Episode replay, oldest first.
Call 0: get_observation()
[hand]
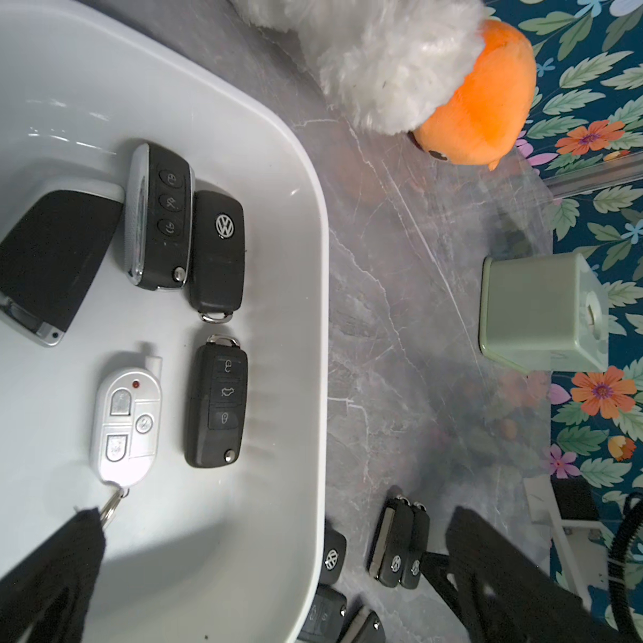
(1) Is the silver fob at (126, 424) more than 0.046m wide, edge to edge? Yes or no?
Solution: No
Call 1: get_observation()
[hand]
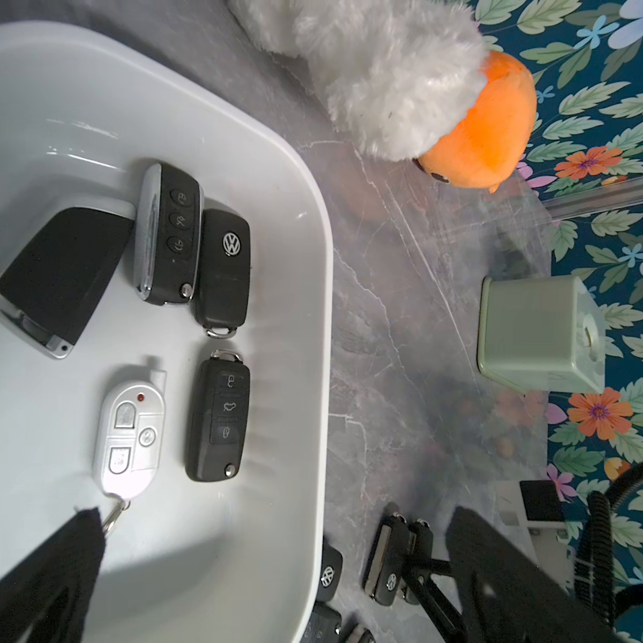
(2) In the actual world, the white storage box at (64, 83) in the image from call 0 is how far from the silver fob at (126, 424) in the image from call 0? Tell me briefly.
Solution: 0.135m or so.
